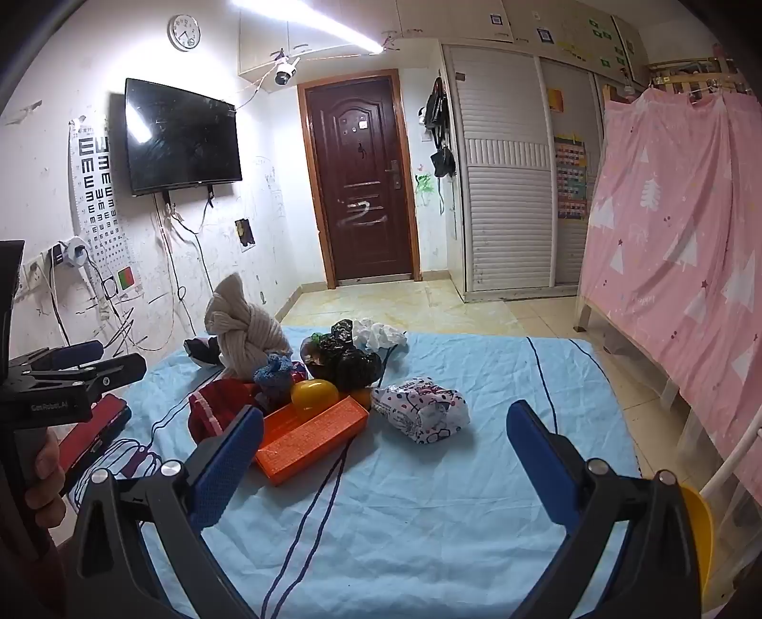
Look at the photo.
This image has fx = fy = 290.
A gripper closing on the plastic bag at pixel <424, 411> needs an opening of about 6.0 centimetres.
